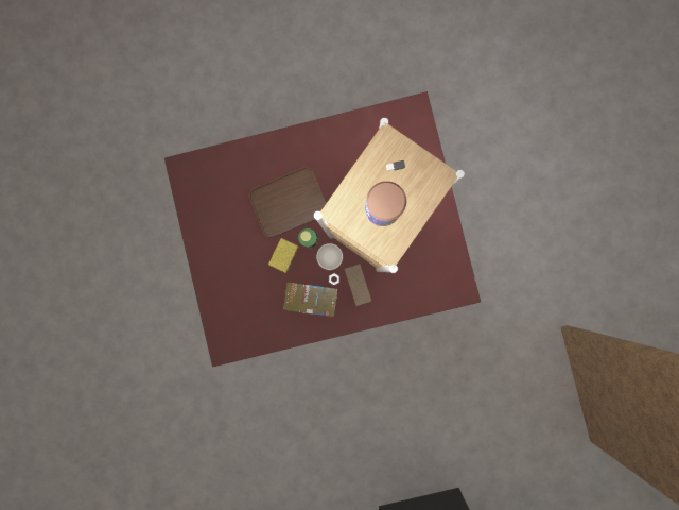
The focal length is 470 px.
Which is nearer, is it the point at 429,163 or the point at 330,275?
the point at 429,163

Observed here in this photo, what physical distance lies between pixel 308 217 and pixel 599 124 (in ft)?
5.477

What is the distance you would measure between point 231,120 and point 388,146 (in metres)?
1.615

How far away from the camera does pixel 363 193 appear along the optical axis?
97.0 cm

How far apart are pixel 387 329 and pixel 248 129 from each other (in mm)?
1222

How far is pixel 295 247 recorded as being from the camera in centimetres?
152.5

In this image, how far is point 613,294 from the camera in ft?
7.531

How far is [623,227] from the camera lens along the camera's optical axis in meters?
2.305

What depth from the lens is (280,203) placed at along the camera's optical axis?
1561mm

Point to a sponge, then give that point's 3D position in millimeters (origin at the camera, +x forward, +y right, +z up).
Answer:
(283, 255), at (1526, -180, -2)

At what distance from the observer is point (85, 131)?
2.402 metres

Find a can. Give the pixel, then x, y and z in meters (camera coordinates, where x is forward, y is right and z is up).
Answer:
(385, 203), at (0.858, 0.084, 0.094)

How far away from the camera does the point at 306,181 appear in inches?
61.46

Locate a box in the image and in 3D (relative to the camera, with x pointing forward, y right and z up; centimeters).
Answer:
[358,285], at (150.5, 5.9, -9.7)

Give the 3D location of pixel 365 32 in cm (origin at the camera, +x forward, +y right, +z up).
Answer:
(237.5, 13.1, 112.1)

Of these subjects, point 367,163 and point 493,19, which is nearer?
point 367,163

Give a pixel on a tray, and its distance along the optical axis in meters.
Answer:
(286, 202), 1.561 meters

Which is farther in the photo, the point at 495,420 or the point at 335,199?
the point at 495,420

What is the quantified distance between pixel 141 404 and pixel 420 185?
2.005 meters

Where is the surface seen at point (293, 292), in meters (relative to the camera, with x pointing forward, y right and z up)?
(1.513, -0.148, -0.121)

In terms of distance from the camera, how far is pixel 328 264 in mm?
1547
